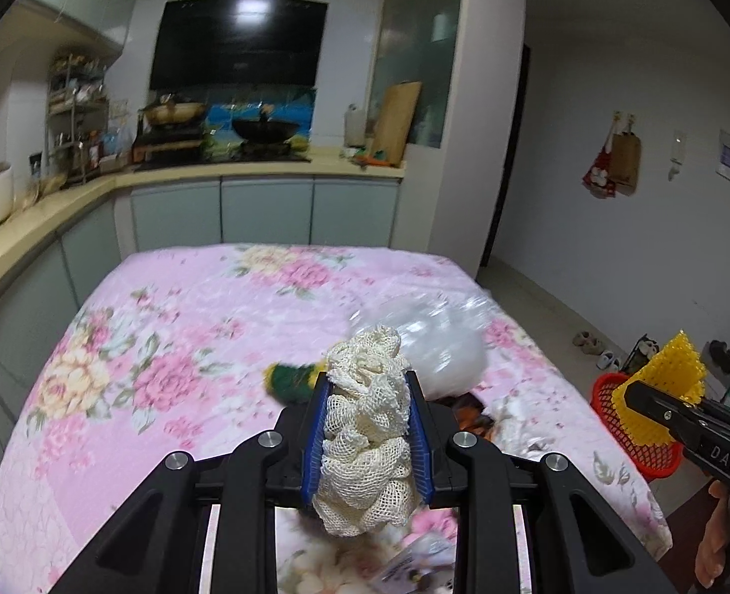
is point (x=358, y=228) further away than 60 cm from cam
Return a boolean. true
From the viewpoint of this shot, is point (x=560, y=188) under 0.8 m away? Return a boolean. false
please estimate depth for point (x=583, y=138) 1.536 m
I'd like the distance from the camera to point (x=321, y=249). 0.559 m
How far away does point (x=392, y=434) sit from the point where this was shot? 0.095 m
